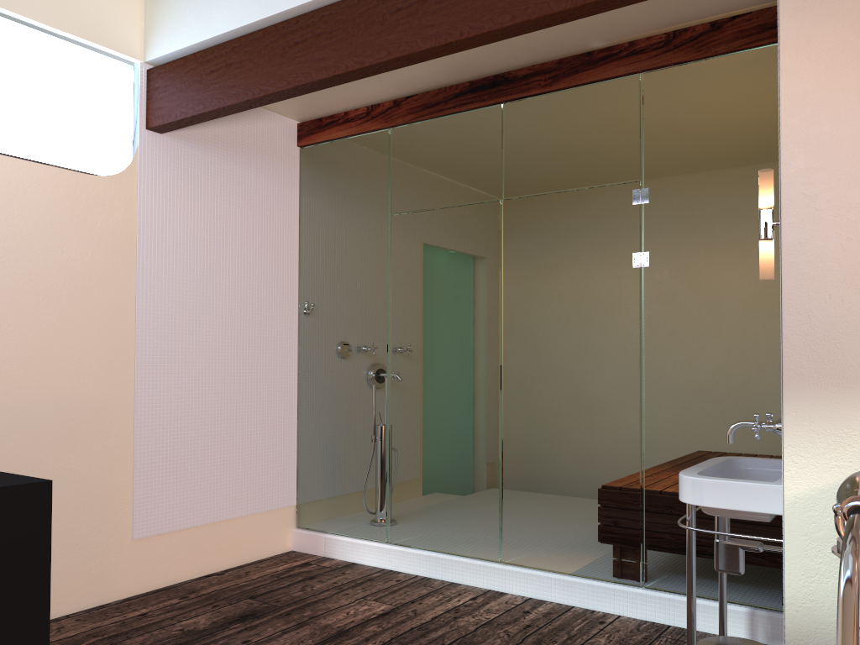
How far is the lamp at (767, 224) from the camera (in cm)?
221.9
